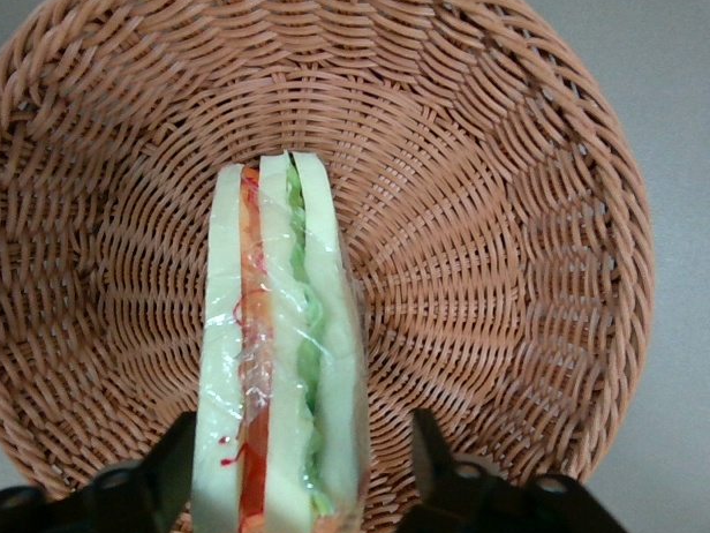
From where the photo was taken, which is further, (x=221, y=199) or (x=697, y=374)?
(x=697, y=374)

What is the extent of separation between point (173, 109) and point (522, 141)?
0.517ft

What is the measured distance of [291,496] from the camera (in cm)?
11.4

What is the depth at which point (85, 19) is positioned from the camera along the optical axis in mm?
164

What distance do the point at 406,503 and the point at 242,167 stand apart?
0.605ft

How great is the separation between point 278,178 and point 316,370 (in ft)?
0.294

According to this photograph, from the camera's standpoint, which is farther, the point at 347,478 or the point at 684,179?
the point at 684,179

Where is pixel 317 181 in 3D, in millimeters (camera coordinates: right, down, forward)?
(-16, -35, 188)

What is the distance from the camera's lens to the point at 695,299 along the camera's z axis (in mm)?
223

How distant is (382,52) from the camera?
19.1 centimetres

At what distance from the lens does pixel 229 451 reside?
120 mm

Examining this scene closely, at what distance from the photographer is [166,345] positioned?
0.233 metres

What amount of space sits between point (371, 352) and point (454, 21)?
0.485 feet

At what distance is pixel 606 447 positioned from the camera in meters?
0.185

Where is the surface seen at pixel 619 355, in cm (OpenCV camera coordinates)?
(10.5, 3.6, 17.4)

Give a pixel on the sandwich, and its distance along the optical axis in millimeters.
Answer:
(279, 362), 135 millimeters

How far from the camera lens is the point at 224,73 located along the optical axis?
0.204 metres

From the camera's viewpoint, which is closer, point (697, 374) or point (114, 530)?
point (114, 530)
